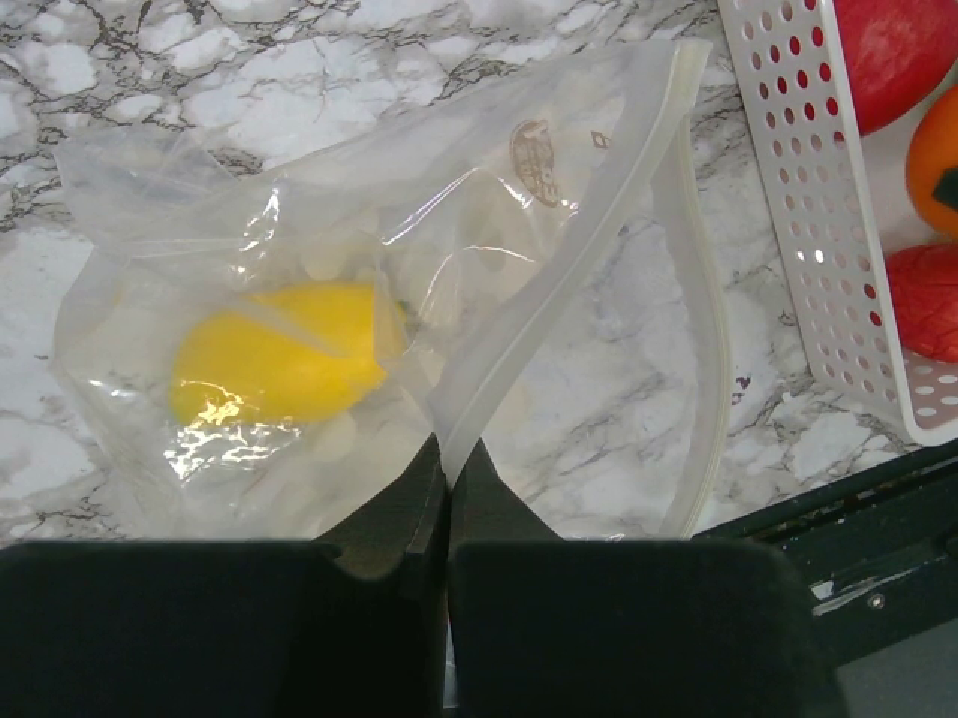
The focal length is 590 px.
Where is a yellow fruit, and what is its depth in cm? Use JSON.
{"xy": [241, 373], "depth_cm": 27.0}
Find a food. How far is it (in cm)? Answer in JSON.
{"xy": [922, 272], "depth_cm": 31.5}
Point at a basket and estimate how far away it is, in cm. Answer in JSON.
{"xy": [816, 165], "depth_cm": 27.8}
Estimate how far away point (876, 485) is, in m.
0.402
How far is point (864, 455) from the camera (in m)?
0.394
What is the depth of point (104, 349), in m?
0.300
